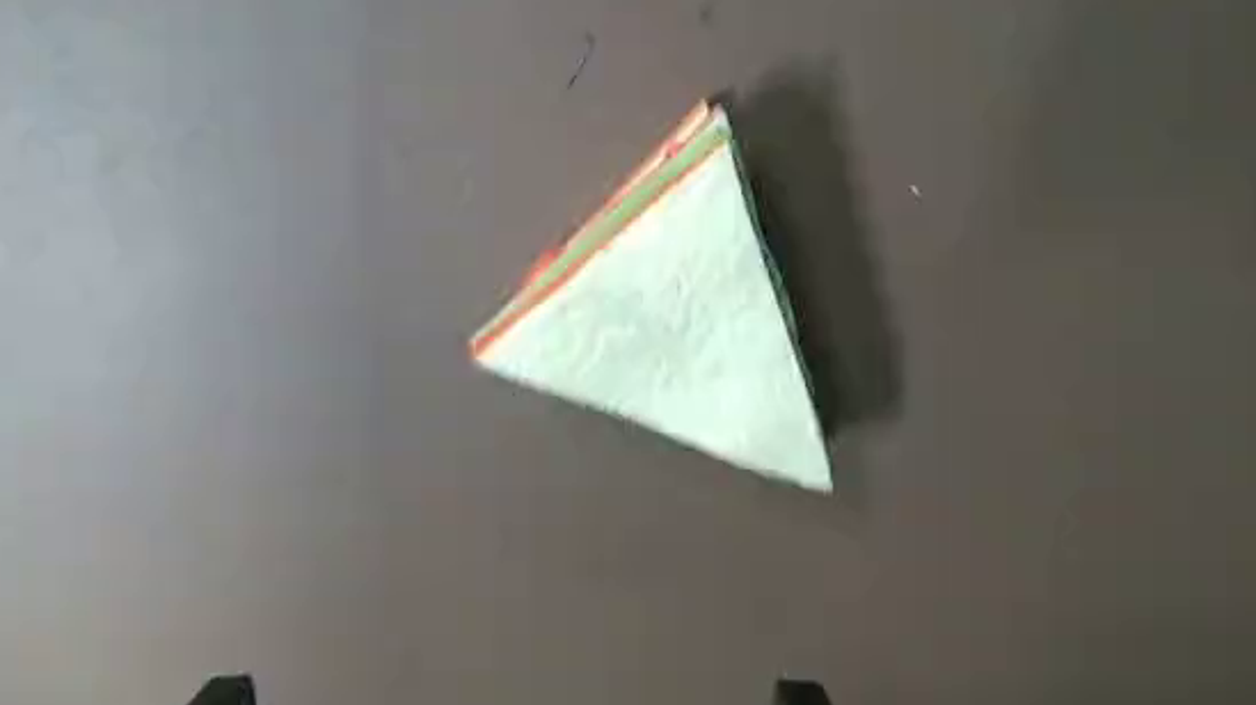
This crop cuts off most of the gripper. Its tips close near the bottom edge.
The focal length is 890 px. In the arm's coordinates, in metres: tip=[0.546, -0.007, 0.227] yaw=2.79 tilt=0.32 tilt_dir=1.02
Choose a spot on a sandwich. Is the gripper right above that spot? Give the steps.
Sandwich: at (660, 310)
Where the gripper would land: (579, 331)
Error right in the image ≈ 0.028 m
Error up in the image ≈ 0.008 m
Image right, in the arm's axes = (cos(yaw), sin(yaw)) = (cos(2.79), sin(2.79)) = (-0.939, 0.344)
Image up, in the arm's axes = (-sin(yaw), cos(yaw)) = (-0.344, -0.939)
Move = error right × image right + error up × image up = 0.028 × (-0.939, 0.344) + 0.008 × (-0.344, -0.939) = (-0.029, 0.002) m
Goal = tip + move = (0.546, -0.007) + (-0.029, 0.002) = (0.517, -0.005) m
Distance to move = √((-0.029)² + 0.002²) = 0.029 m
Lined up (within 0.02 m)? 0.029 ≥ 0.02, so no
